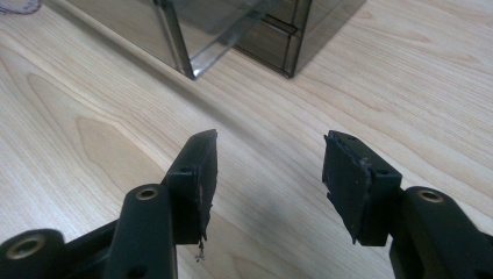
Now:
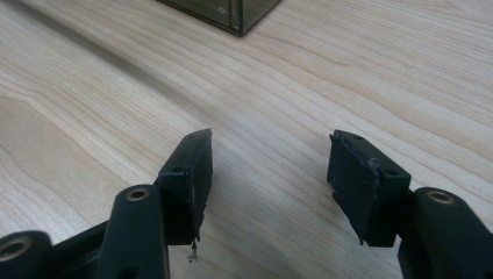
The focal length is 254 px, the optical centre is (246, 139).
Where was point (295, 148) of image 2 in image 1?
hidden
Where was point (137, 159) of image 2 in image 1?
hidden
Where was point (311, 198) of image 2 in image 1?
hidden
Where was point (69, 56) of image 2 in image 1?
[143, 86]
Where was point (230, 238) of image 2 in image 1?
[289, 256]
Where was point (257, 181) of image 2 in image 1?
[309, 210]
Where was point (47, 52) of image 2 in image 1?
[125, 81]
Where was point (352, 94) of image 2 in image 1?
[386, 138]
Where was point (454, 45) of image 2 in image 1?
[474, 98]
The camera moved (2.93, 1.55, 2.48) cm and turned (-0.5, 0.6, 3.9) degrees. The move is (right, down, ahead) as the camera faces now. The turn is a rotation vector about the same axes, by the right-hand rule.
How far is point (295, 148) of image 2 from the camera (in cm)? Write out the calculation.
Match in image 1: hidden, so can't triangulate
Depth by eye ≈ 11.7 cm
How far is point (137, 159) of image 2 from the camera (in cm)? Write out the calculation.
Match in image 1: hidden, so can't triangulate
Depth by eye ≈ 11.4 cm
